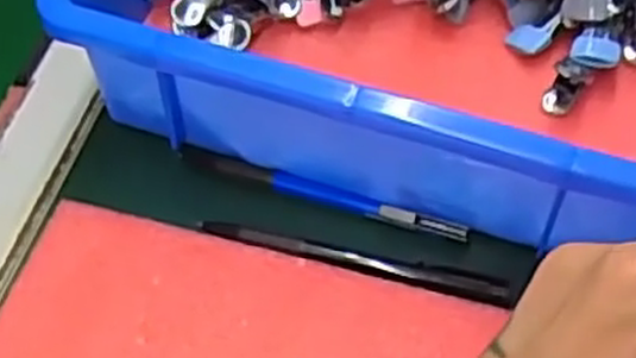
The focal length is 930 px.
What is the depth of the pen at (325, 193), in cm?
43.1
